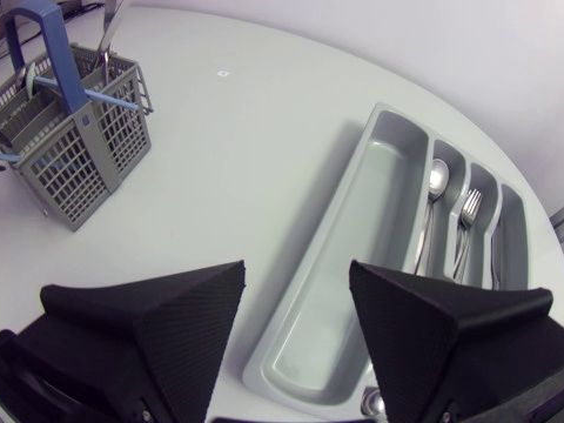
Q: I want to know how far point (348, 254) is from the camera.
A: 10.4in.
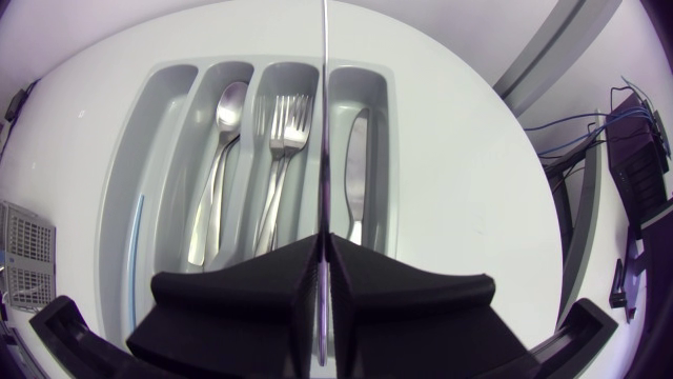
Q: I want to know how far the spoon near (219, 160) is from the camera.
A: 9.0in.
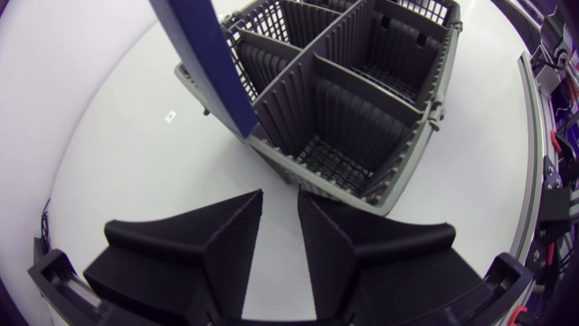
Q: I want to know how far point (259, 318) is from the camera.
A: 6.0in.
